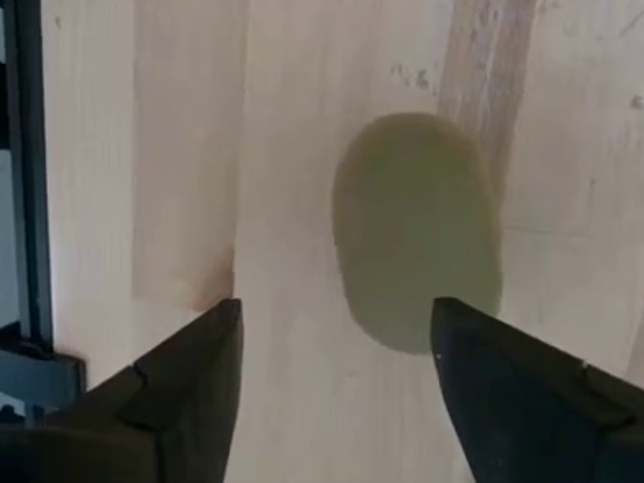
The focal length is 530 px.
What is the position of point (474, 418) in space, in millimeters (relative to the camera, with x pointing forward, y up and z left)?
(89, -29, -25)

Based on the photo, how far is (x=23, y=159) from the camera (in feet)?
0.745

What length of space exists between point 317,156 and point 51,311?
0.500 feet

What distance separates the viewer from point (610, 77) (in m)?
0.161

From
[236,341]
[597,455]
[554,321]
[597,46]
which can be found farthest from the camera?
[554,321]

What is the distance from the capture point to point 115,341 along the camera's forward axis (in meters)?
0.236

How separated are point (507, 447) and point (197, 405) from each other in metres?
0.045

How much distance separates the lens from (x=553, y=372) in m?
0.074

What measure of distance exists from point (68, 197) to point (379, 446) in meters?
0.169

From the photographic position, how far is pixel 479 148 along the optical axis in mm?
176

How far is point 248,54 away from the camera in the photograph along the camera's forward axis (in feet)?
0.619

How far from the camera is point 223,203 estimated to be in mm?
206

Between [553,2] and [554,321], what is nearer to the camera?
[553,2]

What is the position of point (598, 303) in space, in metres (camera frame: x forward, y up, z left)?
(0.178, -0.020, -0.089)

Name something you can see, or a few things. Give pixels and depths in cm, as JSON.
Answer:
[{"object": "olive-brown oval fruit", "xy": [417, 234], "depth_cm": 14.9}]

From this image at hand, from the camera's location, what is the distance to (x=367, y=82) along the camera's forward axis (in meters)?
0.180

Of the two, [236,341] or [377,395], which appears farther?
[377,395]

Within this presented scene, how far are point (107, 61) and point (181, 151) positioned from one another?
4.8 centimetres
